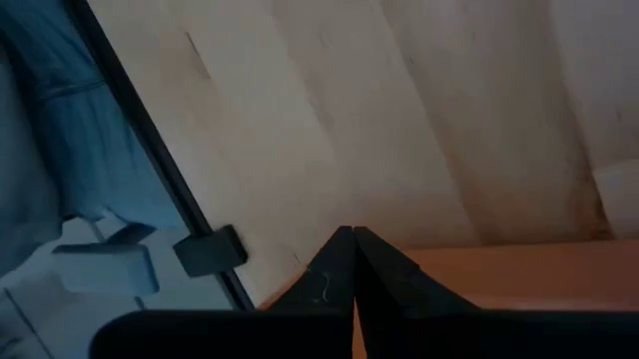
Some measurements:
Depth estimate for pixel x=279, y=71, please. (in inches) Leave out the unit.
6.0
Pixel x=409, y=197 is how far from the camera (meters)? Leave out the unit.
0.146
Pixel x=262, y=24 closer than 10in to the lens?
yes
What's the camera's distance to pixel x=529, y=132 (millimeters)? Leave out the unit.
119
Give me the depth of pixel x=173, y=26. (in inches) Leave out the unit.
6.6
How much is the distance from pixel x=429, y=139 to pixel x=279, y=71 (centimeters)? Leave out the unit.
7.5
